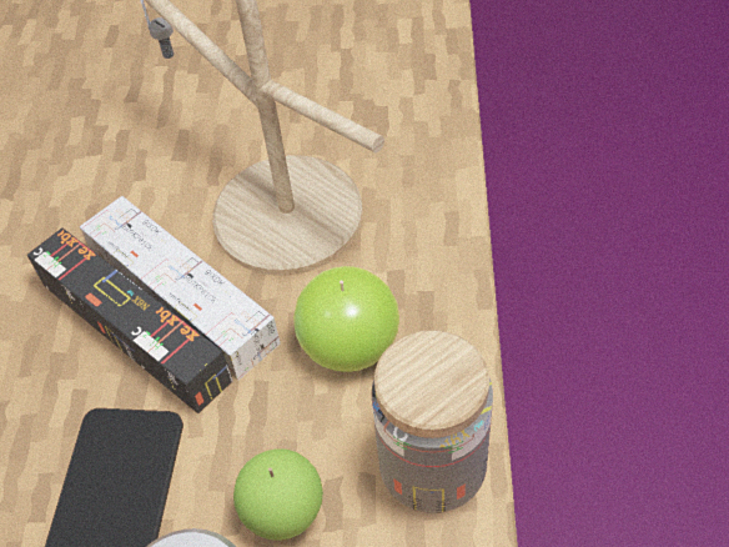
Distance between the surface at (217,339) and the bolt at (162,34) please
Measure in cm.
25.4

Is the jar at (432,420) in front of the surface at (217,339), as seen from the camera? Answer yes or no.
Yes.

Quick one: depth of the bolt at (162,34) (cm)?
77.4

From the camera's point of view, is the box at (132,320) more than 160 centimetres away? Answer yes or no.
No.

Compute the depth of the surface at (342,346) in camera coordinates. Measure in cm.
68.6

If I'm looking through this camera, how far away is the surface at (637,164) (cm)?
205.2

Between the surface at (370,465) and the surface at (562,84), which is further from where the shot was taken?
surface at (562,84)

